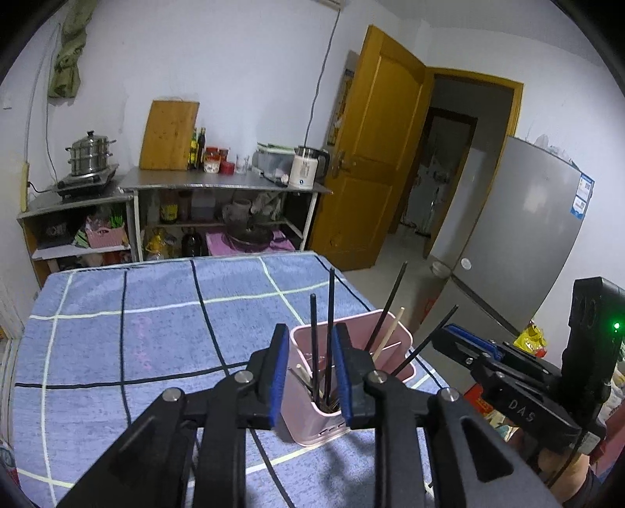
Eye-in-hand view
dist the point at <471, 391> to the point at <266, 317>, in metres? Around 1.221 m
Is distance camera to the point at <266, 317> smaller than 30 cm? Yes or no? No
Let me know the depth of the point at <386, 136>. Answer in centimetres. Around 150.0 cm
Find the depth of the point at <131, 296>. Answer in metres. Around 0.379 m
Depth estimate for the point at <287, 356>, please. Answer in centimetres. Around 10.5 cm
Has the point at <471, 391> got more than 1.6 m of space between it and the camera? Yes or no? No
